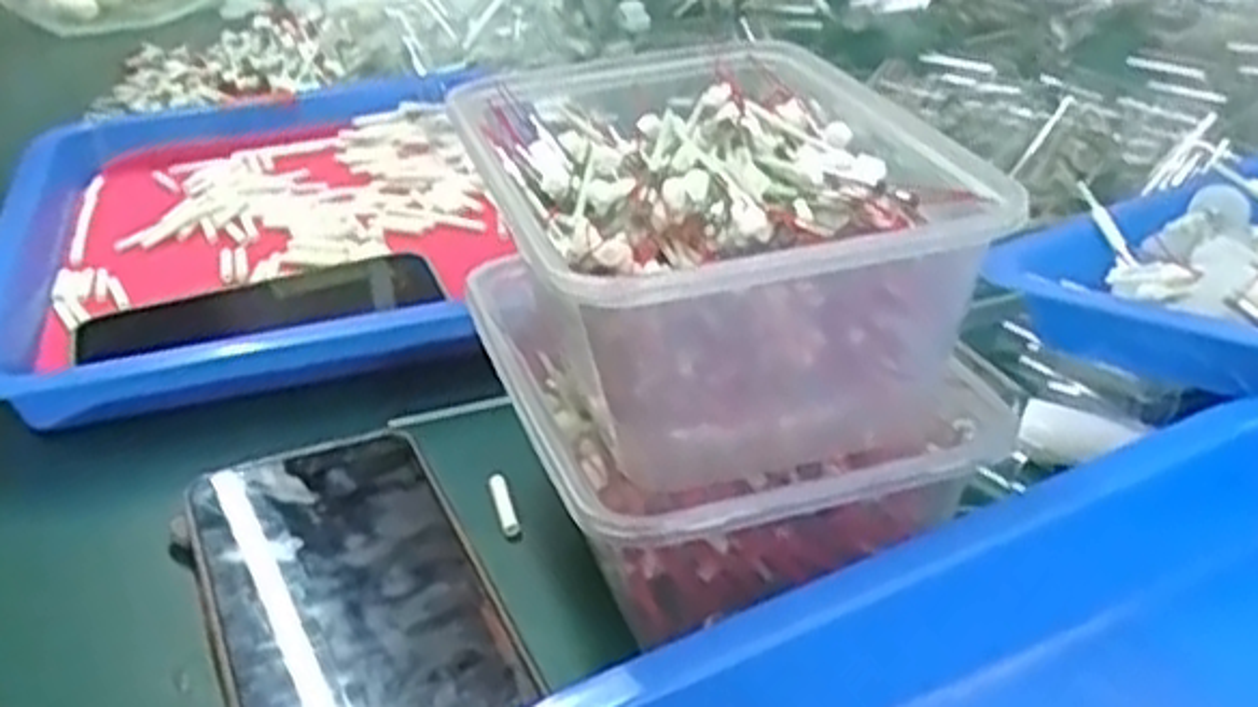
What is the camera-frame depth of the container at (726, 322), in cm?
38.2
